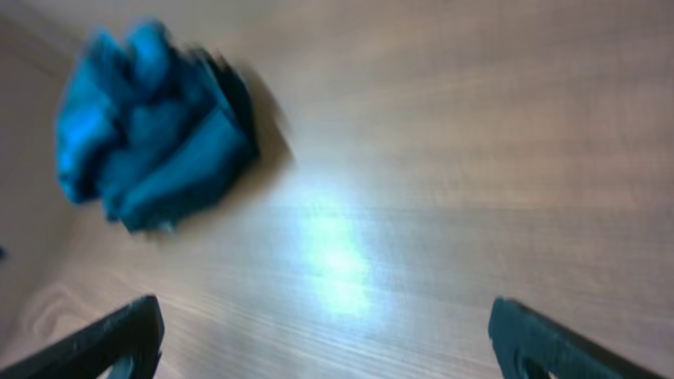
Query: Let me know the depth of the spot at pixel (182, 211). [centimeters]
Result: 48.6 cm
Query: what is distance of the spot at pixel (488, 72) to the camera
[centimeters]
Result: 33.3 cm
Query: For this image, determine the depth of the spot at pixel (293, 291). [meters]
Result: 0.357 m
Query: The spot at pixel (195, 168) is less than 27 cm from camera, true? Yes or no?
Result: no
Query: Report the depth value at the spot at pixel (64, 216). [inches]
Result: 31.7 in
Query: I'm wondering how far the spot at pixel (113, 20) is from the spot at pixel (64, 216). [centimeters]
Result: 46.6 cm
